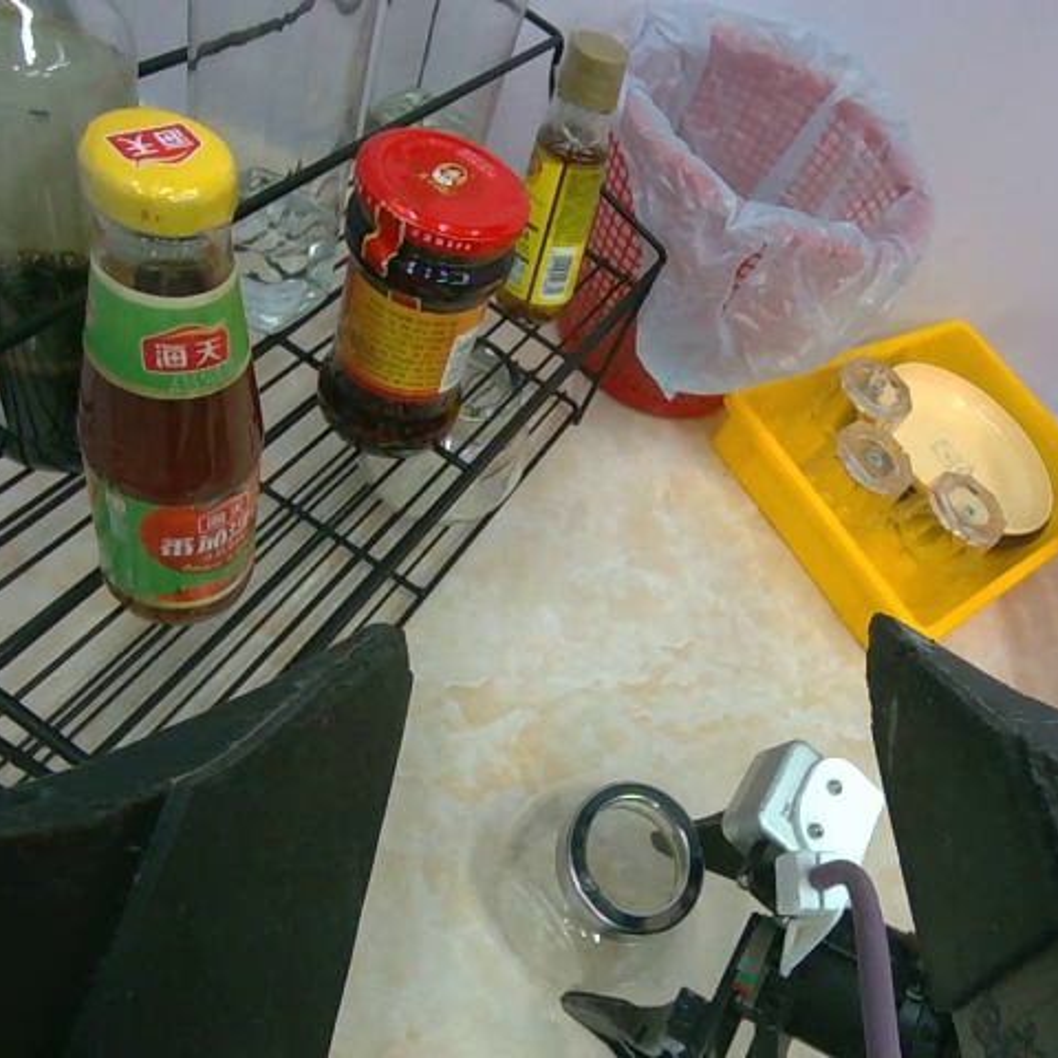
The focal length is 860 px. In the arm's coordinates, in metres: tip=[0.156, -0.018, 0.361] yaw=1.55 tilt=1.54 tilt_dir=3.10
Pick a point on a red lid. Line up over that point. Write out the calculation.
Red lid: at (457, 199)
Where the gripper would land: (344, 988)
Offset right in the image ~ -0.043 m, ignoring height (the point only appears right of the landing spot because of the viewpoint)
Offset up in the image ~ 0.215 m
Image right, in the arm's axes = (cos(yaw), sin(yaw)) = (cos(1.55), sin(1.55)) = (0.021, 1.000)
Image up, in the arm's axes = (-sin(yaw), cos(yaw)) = (-1.000, 0.021)
Move = offset right * image right + offset up * image up = -0.043 * (0.021, 1.000) + 0.215 * (-1.000, 0.021) = (-0.216, -0.038) m
New position = tip + move = (0.156, -0.018) + (-0.216, -0.038) = (-0.060, -0.056) m
Length of the move = sqrt((-0.216)**2 + (-0.038)**2) = 0.219 m
Already lined up (within 0.02 m)? 0.219 >= 0.02, so no
